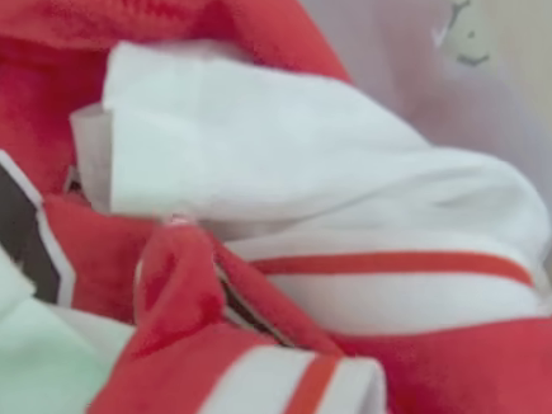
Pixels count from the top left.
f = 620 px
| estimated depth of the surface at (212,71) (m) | 0.13 |
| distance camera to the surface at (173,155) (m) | 0.12 |
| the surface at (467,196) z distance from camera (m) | 0.13 |
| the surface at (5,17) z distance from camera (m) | 0.12 |
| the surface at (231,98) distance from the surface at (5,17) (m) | 0.05 |
